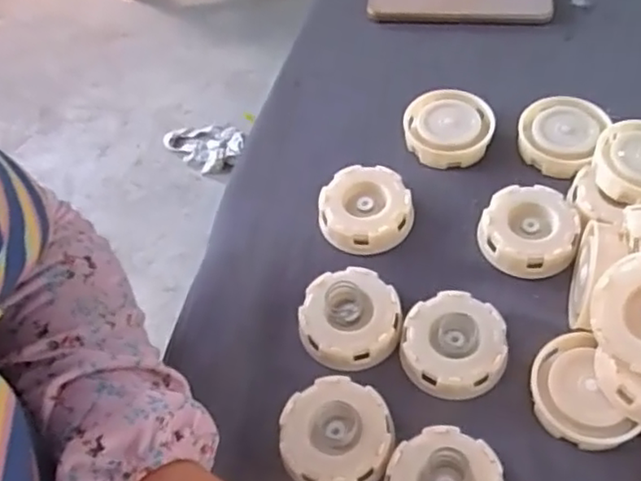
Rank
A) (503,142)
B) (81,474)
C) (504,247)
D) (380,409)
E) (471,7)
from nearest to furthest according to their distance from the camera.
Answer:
1. (81,474)
2. (380,409)
3. (504,247)
4. (503,142)
5. (471,7)

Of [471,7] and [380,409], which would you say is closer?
[380,409]

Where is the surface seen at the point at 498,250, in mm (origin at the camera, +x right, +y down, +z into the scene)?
(120, 7, 419)

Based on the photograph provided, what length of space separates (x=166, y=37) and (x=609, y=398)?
1611 mm

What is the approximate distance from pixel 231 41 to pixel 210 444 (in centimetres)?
154.1

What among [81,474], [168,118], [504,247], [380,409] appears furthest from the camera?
[168,118]

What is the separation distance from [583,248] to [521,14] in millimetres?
277

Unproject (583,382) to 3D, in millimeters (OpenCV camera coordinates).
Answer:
(154, 83, 359)

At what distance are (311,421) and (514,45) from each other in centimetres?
37.8

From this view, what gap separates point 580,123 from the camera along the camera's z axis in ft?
1.521

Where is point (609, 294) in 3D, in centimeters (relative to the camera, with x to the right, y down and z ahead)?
(15.7, 2.9, 33.2)

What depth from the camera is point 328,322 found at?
0.403 metres

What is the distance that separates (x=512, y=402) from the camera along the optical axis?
37.6 centimetres

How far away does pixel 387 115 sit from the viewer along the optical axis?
0.528 m

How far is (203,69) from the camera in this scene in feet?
5.266

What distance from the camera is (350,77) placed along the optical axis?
1.826 ft

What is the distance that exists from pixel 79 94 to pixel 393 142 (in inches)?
56.33

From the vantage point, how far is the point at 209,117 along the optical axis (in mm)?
1563

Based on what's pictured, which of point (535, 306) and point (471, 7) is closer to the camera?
point (535, 306)

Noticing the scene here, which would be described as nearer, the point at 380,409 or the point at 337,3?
the point at 380,409

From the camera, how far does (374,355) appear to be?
1.308ft

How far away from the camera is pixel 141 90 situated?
165.3cm

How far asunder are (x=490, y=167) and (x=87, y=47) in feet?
5.081
